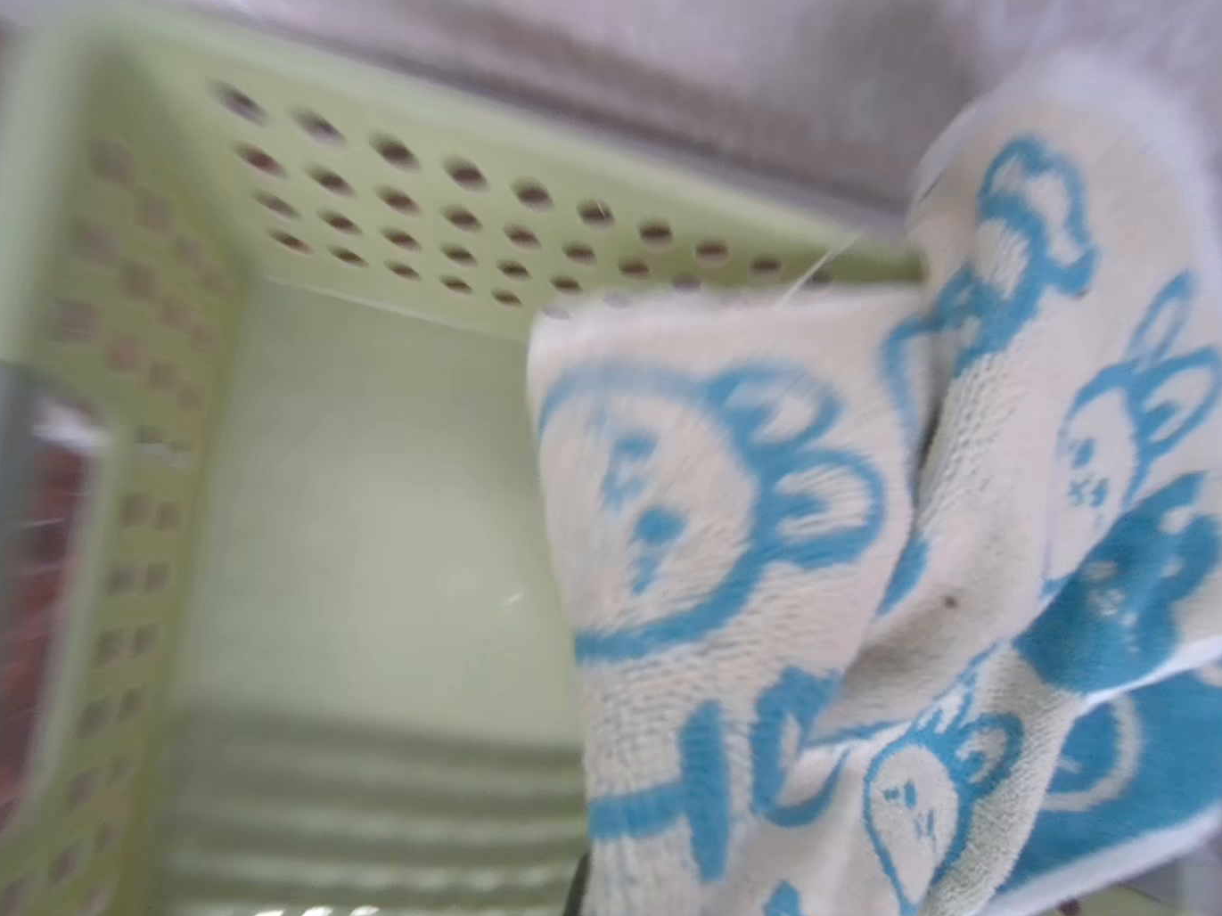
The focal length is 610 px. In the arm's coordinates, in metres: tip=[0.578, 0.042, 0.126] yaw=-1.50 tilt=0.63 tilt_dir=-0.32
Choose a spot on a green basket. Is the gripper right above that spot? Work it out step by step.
Green basket: pixel (147, 461)
Where the gripper would land: (517, 741)
Gap right in the picture: about -0.092 m
Gap up in the picture: about 0.073 m
Picture right, in the arm's axes = (cos(yaw), sin(yaw)) = (cos(-1.50), sin(-1.50)) = (0.071, -0.997)
Picture up, in the arm's axes = (-sin(yaw), cos(yaw)) = (0.997, 0.071)
Move = gap right * picture right + gap up * picture up = -0.092 * (0.071, -0.997) + 0.073 * (0.997, 0.071) = (0.066, 0.097) m
Goal = tip + move = (0.578, 0.042) + (0.066, 0.097) = (0.644, 0.139) m
Distance to move = sqrt(0.066^2 + 0.097^2) = 0.117 m
Lined up (within 0.02 m)? 0.117 >= 0.02, so no
